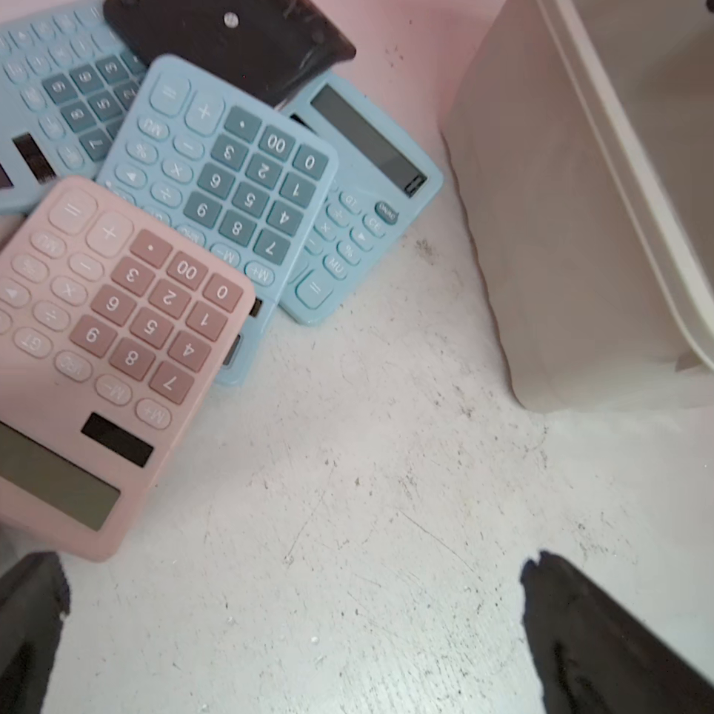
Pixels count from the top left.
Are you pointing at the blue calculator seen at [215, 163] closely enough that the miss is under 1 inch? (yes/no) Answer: no
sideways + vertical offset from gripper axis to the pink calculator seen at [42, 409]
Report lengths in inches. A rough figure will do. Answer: The alignment correction needed for the pink calculator seen at [42, 409] in the gripper frame is 4 inches to the left and 2 inches down.
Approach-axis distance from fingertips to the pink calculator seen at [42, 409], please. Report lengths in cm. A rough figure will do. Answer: It's 12 centimetres.
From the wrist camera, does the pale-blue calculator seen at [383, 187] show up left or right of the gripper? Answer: Right.
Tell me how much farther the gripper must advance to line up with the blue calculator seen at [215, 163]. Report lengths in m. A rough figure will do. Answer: It's 0.22 metres.
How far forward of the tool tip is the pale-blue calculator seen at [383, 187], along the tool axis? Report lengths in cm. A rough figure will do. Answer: Still 28 centimetres.
